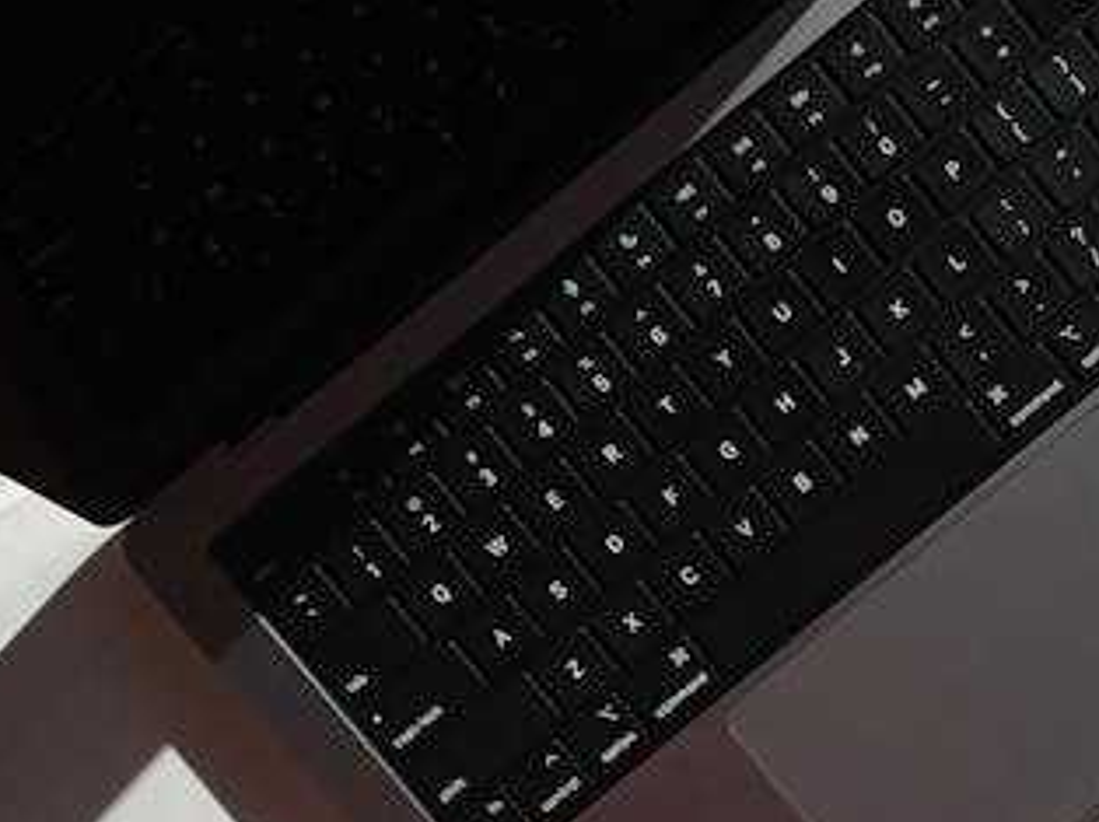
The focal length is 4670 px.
the black keyboard key at (x=845, y=536) size along longest axis ... 8.7 cm.
the black keyboard key at (x=845, y=536) distance from lens ... 113.3 cm.
the laptop at (x=659, y=222) distance from lens ... 113.0 cm.
